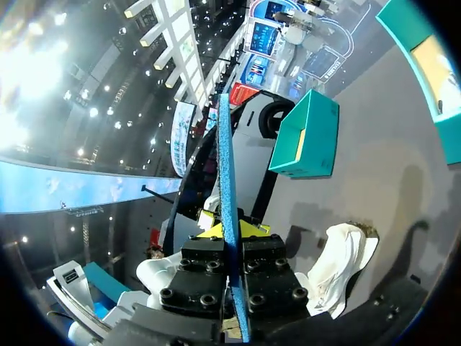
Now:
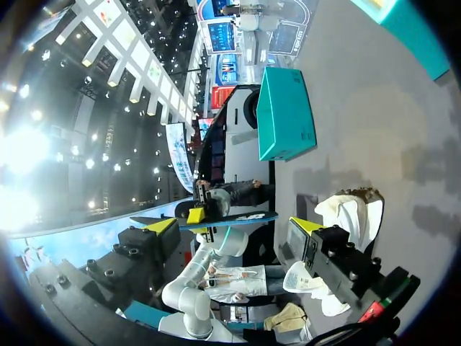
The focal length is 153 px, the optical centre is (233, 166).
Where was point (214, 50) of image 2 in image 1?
[250, 49]
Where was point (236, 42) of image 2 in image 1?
[275, 49]
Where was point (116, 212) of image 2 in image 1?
[101, 168]
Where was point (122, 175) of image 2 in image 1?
[119, 134]
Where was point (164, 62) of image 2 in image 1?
[200, 41]
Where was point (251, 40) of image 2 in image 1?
[289, 52]
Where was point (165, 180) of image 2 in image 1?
[158, 154]
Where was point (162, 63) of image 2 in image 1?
[197, 42]
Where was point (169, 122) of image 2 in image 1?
[182, 100]
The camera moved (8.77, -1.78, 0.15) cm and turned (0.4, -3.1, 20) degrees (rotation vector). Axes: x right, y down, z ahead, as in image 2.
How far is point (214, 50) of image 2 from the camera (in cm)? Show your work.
Same point in image 1: (250, 49)
Lens distortion: too large to triangulate
Depth by eye ~ 588.6 cm
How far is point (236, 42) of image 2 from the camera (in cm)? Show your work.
Same point in image 1: (275, 49)
Lens distortion: too large to triangulate
Depth by eye ~ 513.0 cm
